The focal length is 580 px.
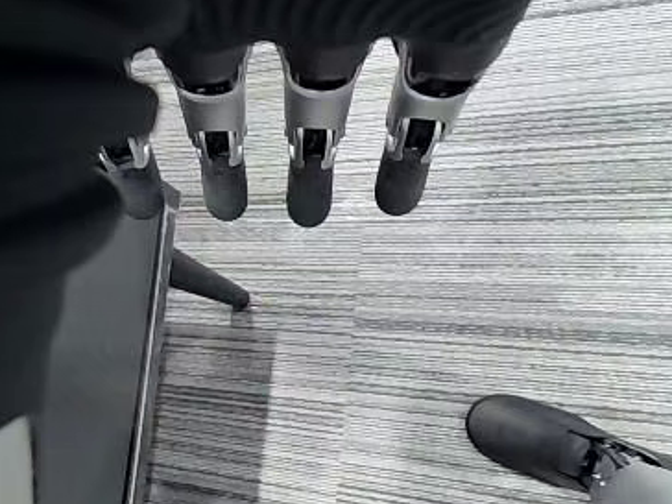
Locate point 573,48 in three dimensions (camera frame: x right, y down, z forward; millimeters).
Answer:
(219, -185, 624)

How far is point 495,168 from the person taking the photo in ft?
2.00

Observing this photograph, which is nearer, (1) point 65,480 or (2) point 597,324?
(1) point 65,480

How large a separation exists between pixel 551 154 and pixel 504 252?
10.0cm

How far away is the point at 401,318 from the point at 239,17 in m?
0.52

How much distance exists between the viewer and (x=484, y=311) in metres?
0.57

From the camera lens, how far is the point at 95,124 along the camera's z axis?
0.221ft

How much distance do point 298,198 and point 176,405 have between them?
519mm

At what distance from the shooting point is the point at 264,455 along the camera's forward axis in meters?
0.59

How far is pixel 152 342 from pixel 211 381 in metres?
0.23

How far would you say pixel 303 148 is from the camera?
0.17 m

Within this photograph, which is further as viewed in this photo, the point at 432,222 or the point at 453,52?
the point at 432,222

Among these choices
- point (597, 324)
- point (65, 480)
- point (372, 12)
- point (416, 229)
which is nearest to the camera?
point (372, 12)

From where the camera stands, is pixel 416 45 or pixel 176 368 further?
pixel 176 368

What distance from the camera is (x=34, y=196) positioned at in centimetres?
6.3

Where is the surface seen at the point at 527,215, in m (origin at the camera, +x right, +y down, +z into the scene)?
(0.177, -0.031, 0.590)

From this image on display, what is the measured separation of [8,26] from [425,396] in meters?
0.55

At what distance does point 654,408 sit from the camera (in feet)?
1.70

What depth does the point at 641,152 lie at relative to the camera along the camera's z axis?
1.907ft

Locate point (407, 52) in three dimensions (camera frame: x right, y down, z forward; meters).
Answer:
(0.012, -0.035, 0.116)

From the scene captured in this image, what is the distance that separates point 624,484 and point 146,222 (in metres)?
0.36

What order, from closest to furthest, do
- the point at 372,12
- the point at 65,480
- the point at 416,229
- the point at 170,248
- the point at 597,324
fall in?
the point at 372,12 < the point at 65,480 < the point at 170,248 < the point at 597,324 < the point at 416,229

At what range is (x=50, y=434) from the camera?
315 millimetres
